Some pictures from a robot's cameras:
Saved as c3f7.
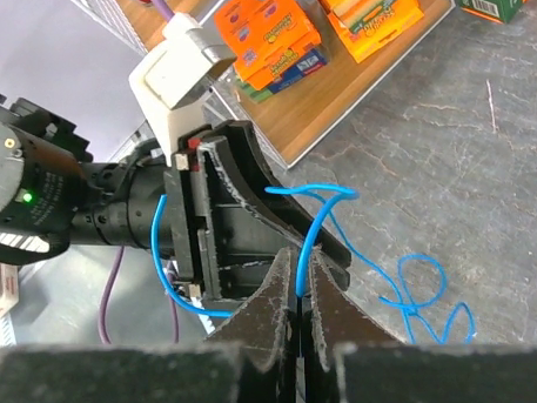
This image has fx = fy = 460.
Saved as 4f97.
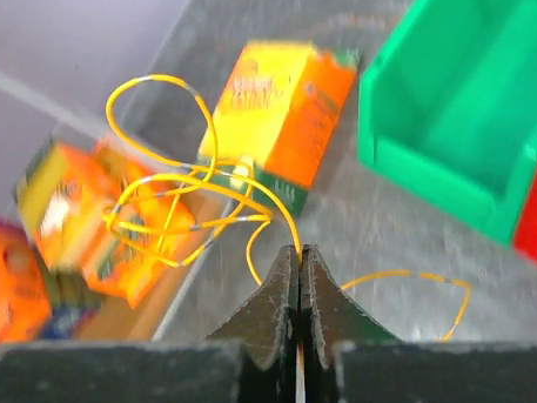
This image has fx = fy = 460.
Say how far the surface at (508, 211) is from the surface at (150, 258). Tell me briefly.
approx 30.6 centimeters
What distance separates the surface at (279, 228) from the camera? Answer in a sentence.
The depth is 38.9 centimeters.
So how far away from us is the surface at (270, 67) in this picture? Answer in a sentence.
It's roughly 35.7 centimeters from the lens.
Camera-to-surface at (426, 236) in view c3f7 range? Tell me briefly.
Estimated at 48.8 centimeters.
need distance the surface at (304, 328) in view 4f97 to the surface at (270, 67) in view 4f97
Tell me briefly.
About 29.7 centimeters, straight-line.
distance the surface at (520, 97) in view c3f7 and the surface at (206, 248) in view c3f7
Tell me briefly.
Best guess: 39.8 centimeters.
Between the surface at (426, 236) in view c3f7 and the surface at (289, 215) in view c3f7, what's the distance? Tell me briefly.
Around 24.6 centimeters, point to point.
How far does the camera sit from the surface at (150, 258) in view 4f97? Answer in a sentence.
It's about 42.7 centimeters away.
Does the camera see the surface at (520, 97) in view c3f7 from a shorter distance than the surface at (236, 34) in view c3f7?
Yes
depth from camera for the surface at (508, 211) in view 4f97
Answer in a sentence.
The surface at (508, 211) in view 4f97 sits about 24.1 centimeters away.
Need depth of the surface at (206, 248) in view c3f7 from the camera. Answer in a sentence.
It's about 27.6 centimeters away.
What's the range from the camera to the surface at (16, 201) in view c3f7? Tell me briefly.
Depth: 24.0 centimeters.
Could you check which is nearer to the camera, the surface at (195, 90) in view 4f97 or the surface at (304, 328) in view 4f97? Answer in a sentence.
The surface at (304, 328) in view 4f97 is closest.
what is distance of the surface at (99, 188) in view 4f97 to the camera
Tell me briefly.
40.2 centimeters or so.
